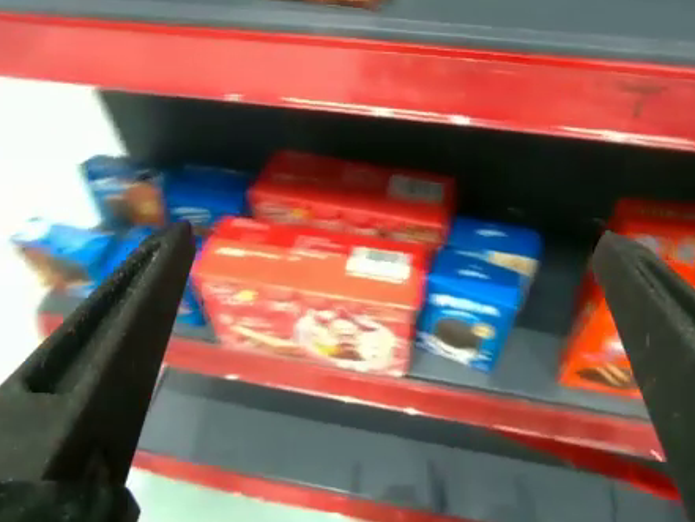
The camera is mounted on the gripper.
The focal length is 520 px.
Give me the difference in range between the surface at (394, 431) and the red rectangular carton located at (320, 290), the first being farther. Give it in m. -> 0.479
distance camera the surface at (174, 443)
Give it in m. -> 1.015
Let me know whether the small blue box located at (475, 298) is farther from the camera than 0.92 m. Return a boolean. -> False
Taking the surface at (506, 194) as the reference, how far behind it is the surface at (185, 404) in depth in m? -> 0.337
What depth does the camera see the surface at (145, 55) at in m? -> 0.323
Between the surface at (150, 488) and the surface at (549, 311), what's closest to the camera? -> surface at (549, 311)
